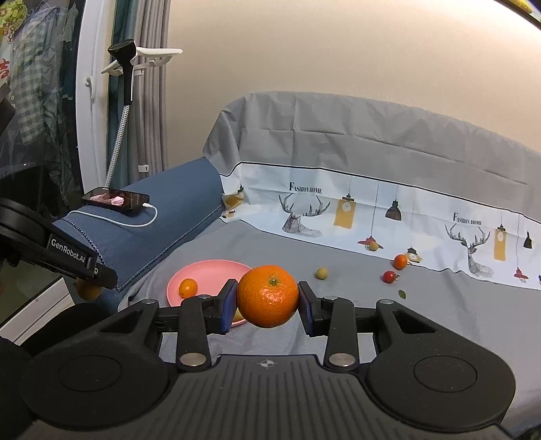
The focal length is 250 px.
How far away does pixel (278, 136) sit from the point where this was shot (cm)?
84.2 centimetres
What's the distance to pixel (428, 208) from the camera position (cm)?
74.4 centimetres
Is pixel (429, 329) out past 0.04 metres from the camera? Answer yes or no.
Yes
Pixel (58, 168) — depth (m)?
1.462 metres
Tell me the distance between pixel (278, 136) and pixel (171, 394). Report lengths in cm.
87.4 centimetres
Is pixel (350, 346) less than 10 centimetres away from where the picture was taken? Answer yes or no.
Yes
